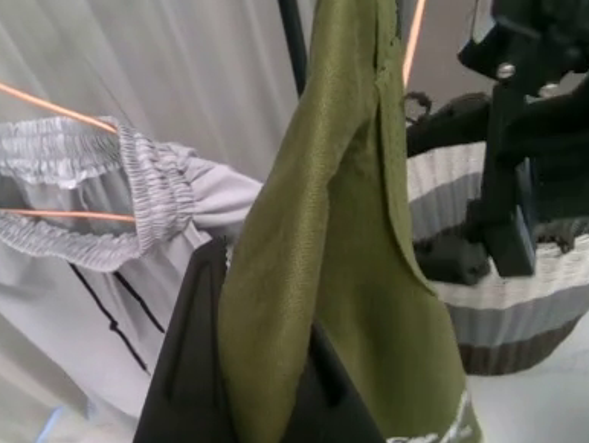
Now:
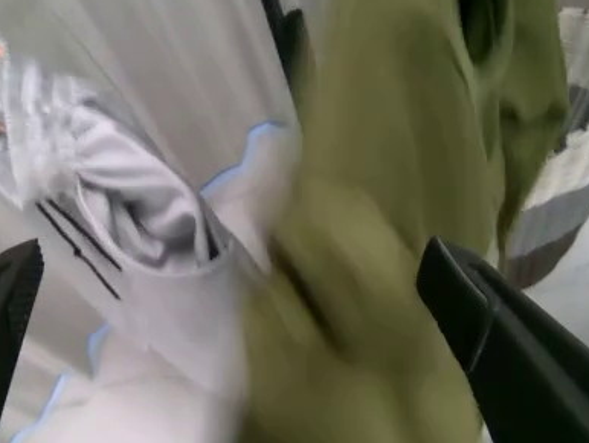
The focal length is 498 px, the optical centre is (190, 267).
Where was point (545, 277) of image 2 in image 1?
[543, 360]
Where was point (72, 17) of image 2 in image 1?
[106, 69]
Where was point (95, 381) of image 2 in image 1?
[89, 419]
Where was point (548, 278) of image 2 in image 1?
[546, 362]
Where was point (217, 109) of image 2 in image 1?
[233, 161]
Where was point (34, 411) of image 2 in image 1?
out of view
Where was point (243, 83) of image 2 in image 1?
[260, 137]
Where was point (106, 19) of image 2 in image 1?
[137, 71]
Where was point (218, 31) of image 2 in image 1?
[242, 88]
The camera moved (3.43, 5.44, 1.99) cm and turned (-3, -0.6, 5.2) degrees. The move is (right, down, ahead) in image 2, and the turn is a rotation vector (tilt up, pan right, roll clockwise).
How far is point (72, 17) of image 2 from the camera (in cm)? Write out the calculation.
In image 1: (106, 69)
Lens distortion: small
Without the rotation = (106, 69) rotated by (3, 0.6, -5.2) degrees = (90, 47)
Disparity in y = 47 - 17 = 30 px
Pixels from centre = 47 - 267 = -220 px
Depth = (focal length * move down - pixels from centre * move ahead) / disparity = (498 * 5.44 - (-220) * 1.99) / 30 = (2709.12 - (-437.8)) / 30 = 3146.92 / 30 = 104.9 cm
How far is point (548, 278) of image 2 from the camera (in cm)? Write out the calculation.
In image 1: (546, 362)
Lens distortion: small
Without the rotation = (546, 362) rotated by (3, 0.6, -5.2) degrees = (557, 303)
Disparity in y = 303 - 278 = 25 px
Pixels from centre = 303 - 267 = 36 px
Depth = (focal length * move down - pixels from centre * move ahead) / disparity = (498 * 5.44 - 36 * 1.99) / 25 = (2709.12 - 71.64) / 25 = 2637.48 / 25 = 105.5 cm
